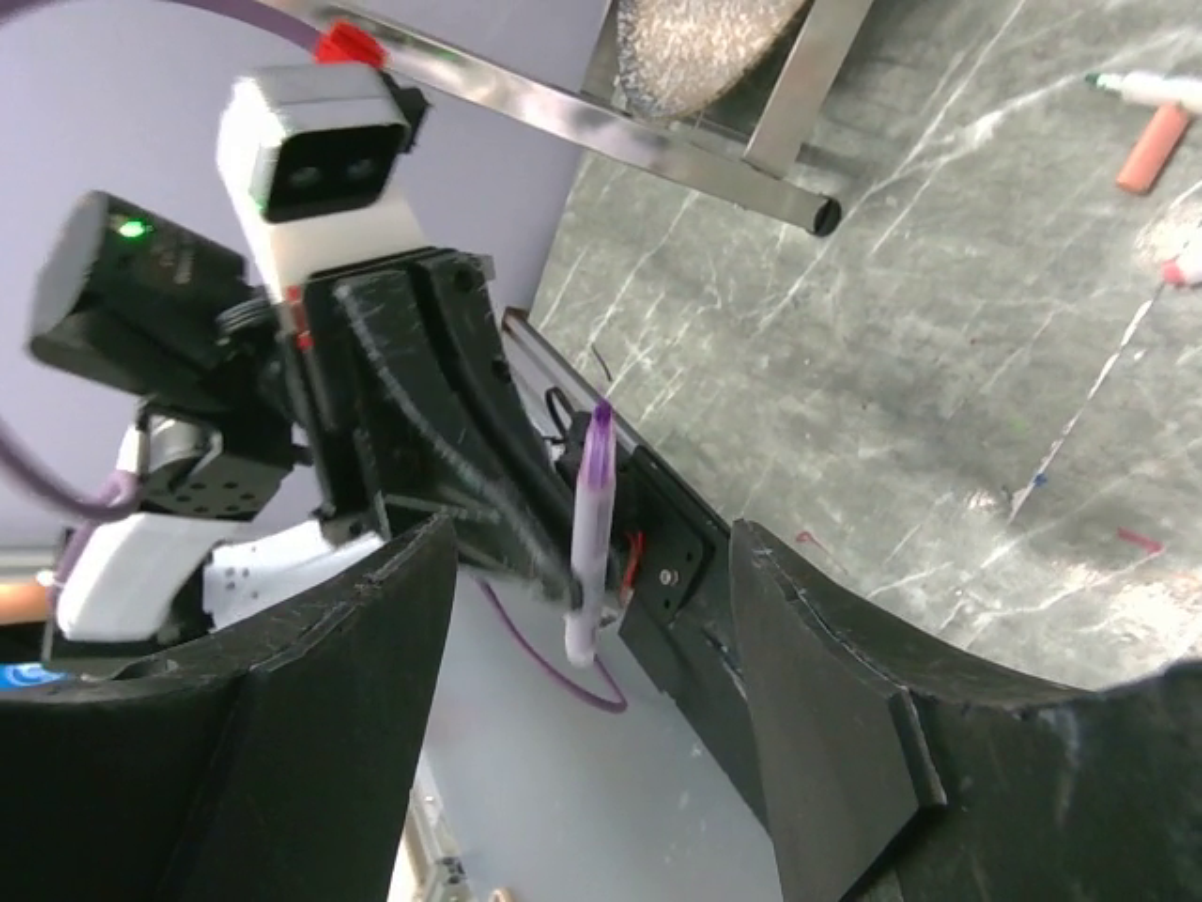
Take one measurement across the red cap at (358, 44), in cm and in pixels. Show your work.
Real size ≈ 1.9 cm
Opposite edges: (319, 41), (383, 47)
Size in pixels = sqrt((383 - 319)^2 + (47 - 41)^2) = 64 px
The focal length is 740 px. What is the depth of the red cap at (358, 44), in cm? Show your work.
Distance = focal length * real size / size in pixels = 740 * 1.9 / 64 = 22.0 cm
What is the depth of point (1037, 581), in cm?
32.0
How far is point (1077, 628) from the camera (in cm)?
30.5
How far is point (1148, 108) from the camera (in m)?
0.30
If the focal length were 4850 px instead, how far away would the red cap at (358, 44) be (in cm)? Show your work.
Distance = focal length * real size / size in pixels = 4850 * 1.9 / 64 = 144.0 cm
